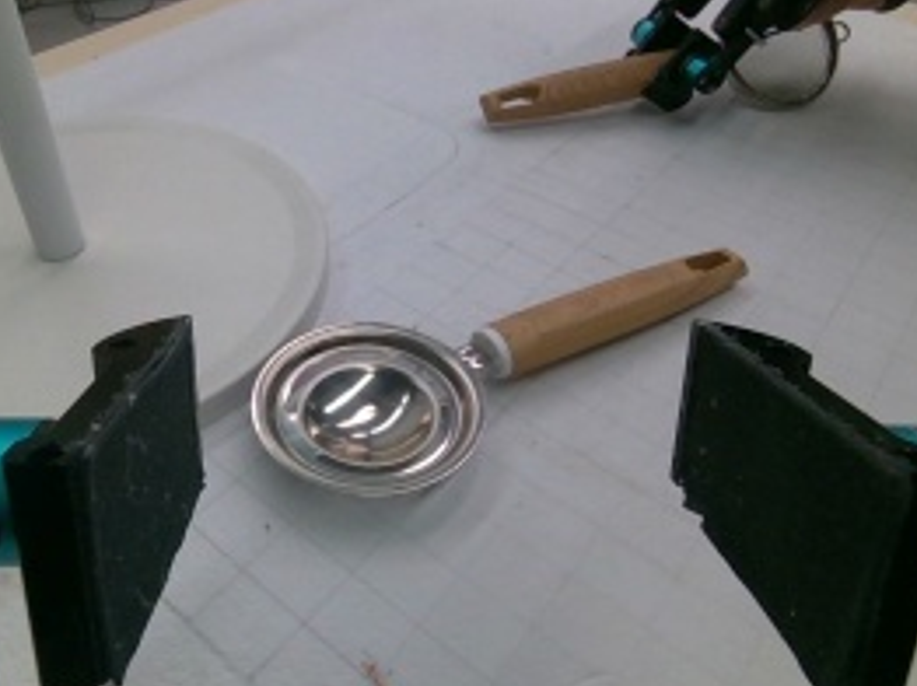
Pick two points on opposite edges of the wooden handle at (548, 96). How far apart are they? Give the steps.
Real size ≈ 9.3 cm
Edges: (485, 111), (656, 72)
Apparent size = √((656 − 485)² + (111 − 72)²) = 175 px
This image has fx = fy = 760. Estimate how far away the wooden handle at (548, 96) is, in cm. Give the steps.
Depth = focal length × real size ÷ apparent size = 760 × 9.3 ÷ 175 = 40.4 cm
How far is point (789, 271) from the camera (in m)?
0.313
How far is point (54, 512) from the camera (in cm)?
7.0
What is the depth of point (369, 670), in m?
0.194
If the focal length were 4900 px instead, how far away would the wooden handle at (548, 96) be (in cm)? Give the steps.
Depth = focal length × real size ÷ apparent size = 4900 × 9.3 ÷ 175 = 260.4 cm
